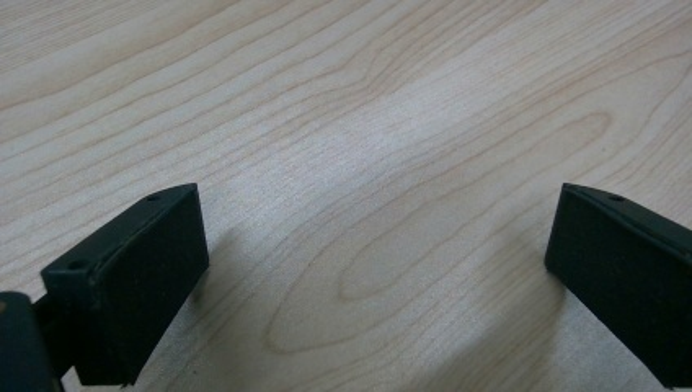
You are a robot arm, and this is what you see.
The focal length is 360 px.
distance camera point x=301, y=211
Answer in a sentence. It's roughly 10.3 centimetres from the lens.
Along the viewing direction, how far away is point x=240, y=48? Tell me briefly. Depth: 12.7 centimetres.
depth from camera for point x=129, y=149
Answer in a sentence. It's about 11.0 centimetres away.
Estimate the camera's range to point x=222, y=128. Tell me briefly. 11.3 centimetres or so.
Report the depth value at point x=36, y=234. Answer in a sentence. Its depth is about 9.9 centimetres.
